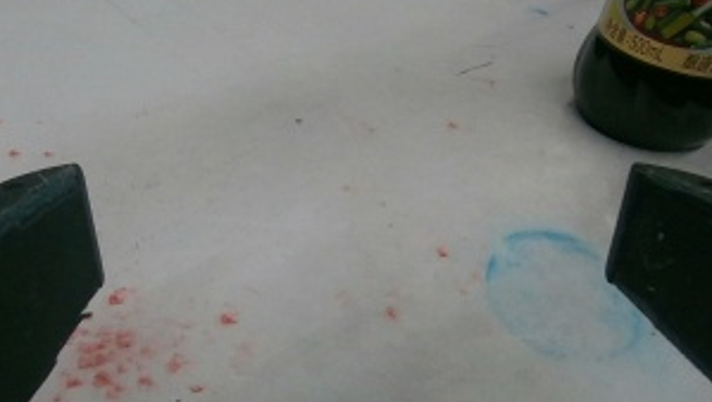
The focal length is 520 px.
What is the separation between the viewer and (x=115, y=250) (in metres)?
0.20

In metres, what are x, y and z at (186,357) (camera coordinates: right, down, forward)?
(-0.058, 0.054, 0.174)

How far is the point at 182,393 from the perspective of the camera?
164 mm

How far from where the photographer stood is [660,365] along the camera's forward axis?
0.642ft

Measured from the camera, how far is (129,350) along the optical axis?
170 mm

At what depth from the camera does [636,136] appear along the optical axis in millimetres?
281

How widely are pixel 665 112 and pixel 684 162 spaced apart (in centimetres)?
3.1

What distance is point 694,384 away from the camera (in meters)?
0.19

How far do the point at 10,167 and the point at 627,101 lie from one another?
0.30 metres

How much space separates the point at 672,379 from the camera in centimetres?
19.2

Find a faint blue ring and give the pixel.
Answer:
[560, 291]

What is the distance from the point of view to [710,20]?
0.24m

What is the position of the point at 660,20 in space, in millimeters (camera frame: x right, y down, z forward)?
(140, -83, 246)
